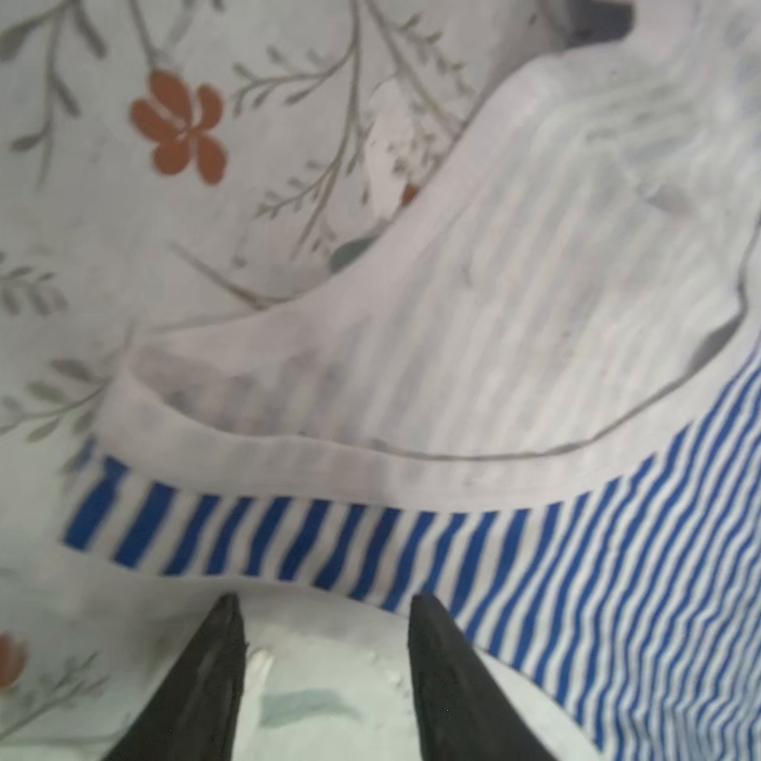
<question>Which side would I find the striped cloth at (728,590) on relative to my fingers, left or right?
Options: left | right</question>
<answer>right</answer>
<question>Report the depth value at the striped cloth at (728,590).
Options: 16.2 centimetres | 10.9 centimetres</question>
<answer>16.2 centimetres</answer>
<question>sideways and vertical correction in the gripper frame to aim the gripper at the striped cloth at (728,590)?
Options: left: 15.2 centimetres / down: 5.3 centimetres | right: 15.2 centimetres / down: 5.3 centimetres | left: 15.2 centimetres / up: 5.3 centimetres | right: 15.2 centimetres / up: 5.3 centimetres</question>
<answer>right: 15.2 centimetres / down: 5.3 centimetres</answer>
